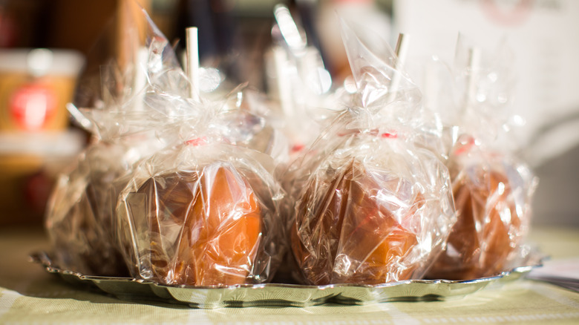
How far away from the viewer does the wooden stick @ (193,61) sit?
18.1 inches.

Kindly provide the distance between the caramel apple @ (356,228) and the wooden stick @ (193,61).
6.0 inches.

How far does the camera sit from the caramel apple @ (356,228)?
16.9 inches.

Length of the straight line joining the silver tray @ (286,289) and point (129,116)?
6.4 inches.

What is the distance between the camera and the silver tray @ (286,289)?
16.8 inches.

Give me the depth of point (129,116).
18.8 inches.

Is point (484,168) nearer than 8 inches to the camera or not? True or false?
False.

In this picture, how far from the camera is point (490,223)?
18.6 inches.

